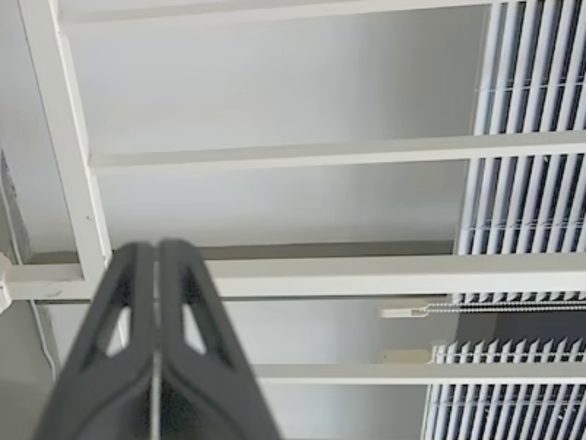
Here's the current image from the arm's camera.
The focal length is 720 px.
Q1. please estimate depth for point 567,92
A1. Depth: 892 mm.

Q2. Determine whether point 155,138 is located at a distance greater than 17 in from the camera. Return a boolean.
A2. true

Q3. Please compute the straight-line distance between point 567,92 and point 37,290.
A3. Looks like 729 mm.

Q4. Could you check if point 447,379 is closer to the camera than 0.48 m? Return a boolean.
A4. false

